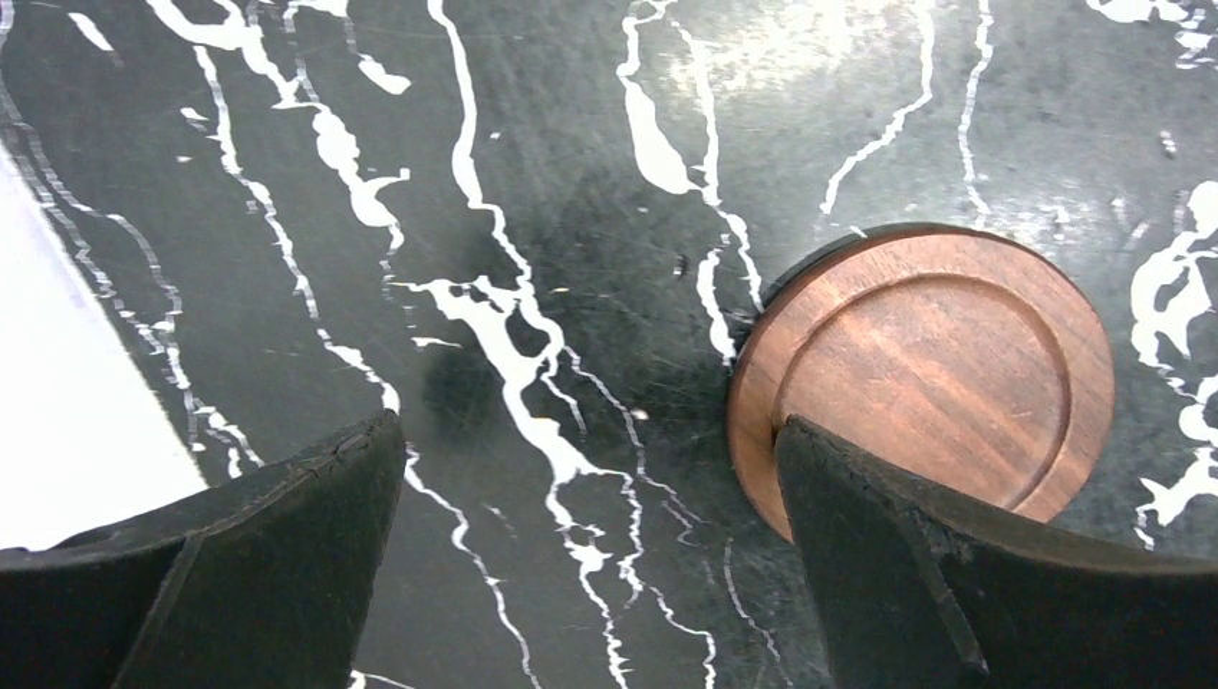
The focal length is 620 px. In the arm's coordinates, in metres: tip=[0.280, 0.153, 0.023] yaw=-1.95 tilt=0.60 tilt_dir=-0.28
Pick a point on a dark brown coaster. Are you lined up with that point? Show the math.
Dark brown coaster: pixel (919, 373)
Where the gripper would land if it went straight down: (591, 407)
Offset right in the picture ~ 0.074 m
Offset up in the picture ~ 0.016 m
Picture right, in the arm's axes = (cos(yaw), sin(yaw)) = (cos(-1.95), sin(-1.95)) = (-0.370, -0.929)
Picture up, in the arm's axes = (-sin(yaw), cos(yaw)) = (0.929, -0.370)
Move = offset right * picture right + offset up * picture up = 0.074 * (-0.370, -0.929) + 0.016 * (0.929, -0.370) = (-0.013, -0.075) m
New position = tip + move = (0.280, 0.153) + (-0.013, -0.075) = (0.267, 0.078) m
Length of the move = sqrt((-0.013)**2 + (-0.075)**2) = 0.076 m
Lined up (within 0.02 m)? 0.076 >= 0.02, so no
